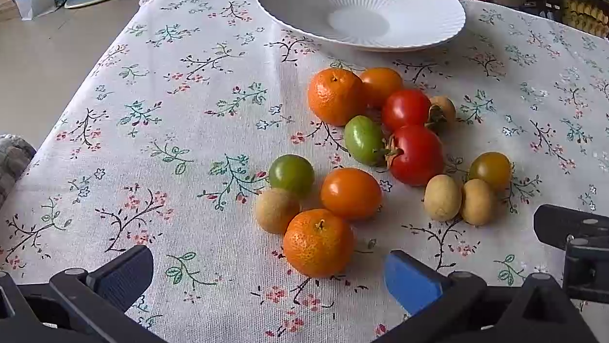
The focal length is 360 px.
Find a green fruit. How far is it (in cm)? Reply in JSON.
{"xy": [292, 173], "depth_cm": 21.1}
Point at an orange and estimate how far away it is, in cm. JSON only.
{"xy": [318, 242], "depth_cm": 17.4}
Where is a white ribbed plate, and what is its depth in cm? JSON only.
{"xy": [364, 4], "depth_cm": 36.1}
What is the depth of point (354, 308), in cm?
17.7
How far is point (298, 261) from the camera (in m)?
0.178
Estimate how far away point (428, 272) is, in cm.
10.4
